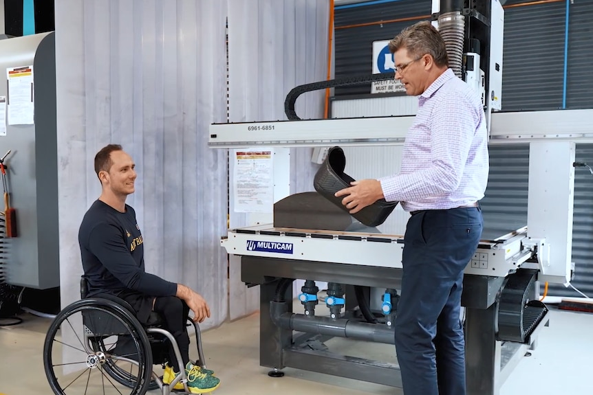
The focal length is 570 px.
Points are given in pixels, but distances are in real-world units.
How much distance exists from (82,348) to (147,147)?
123 cm

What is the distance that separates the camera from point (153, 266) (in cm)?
360

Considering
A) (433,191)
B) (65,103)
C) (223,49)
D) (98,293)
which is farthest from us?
(223,49)

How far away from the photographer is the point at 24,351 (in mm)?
3484

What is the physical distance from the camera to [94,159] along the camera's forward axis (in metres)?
2.90

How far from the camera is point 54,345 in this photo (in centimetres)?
344

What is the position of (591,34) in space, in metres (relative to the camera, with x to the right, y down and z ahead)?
(2.44, -1.35, 4.70)

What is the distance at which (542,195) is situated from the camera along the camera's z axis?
8.64ft

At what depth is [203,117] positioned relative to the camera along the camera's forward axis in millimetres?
3920

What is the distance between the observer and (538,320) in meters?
2.85

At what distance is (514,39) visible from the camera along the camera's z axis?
494 centimetres

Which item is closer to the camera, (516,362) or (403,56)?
(403,56)

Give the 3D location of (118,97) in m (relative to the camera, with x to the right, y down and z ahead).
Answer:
(-1.03, -0.58, 3.30)

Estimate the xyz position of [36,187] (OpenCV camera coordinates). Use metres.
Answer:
(-1.64, -0.06, 3.57)

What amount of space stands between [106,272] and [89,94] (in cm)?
116

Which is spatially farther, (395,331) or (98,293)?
(98,293)

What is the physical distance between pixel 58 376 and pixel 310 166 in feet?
9.88

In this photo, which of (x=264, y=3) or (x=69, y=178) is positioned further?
(x=264, y=3)

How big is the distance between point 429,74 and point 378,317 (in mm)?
2234

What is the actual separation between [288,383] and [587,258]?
3050mm

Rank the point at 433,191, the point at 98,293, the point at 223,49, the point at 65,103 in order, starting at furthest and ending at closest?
the point at 223,49 > the point at 65,103 > the point at 98,293 > the point at 433,191

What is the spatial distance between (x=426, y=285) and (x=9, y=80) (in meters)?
3.01

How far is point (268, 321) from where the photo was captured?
313cm
